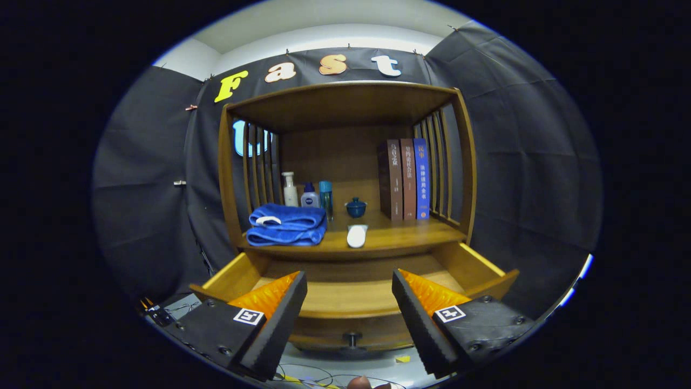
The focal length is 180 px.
Input: How far away does the open drawer @ x=351, y=294 sit from the point where this was shot, in meters? A rough figure will do. Reply in plain English.
Output: The distance between the lens and the open drawer @ x=351, y=294 is 0.32 m.
Input: Roughly how far is the spot at x=303, y=191 from the open drawer @ x=351, y=294 in the actual scene, in meters? A rough figure will do. Reply in plain English.
Output: The segment joining the spot at x=303, y=191 and the open drawer @ x=351, y=294 has a length of 0.46 m.
Input: What's the camera depth reading for the spot at x=416, y=80, in meters? A rough figure will do. Reply in plain English.
Output: From the lens, the spot at x=416, y=80 is about 0.89 m away.
Input: Find which of the spot at x=370, y=249 and the spot at x=465, y=91 lies farther from the camera. Reply in plain English.
Output: When the spot at x=370, y=249 and the spot at x=465, y=91 are compared by camera distance, the farther is the spot at x=465, y=91.
Input: Range to the spot at x=302, y=136, in meters? A rough figure will do. Reply in plain English.
Output: Measured from the camera, the spot at x=302, y=136 is 0.62 m away.
Input: Is it more than 1 m from the camera to the spot at x=303, y=191?
Output: no
Input: Say which is nearer to the lens: the spot at x=378, y=213 or the spot at x=416, y=322. Reply in plain English.
Output: Out of the spot at x=378, y=213 and the spot at x=416, y=322, closest to the camera is the spot at x=416, y=322.
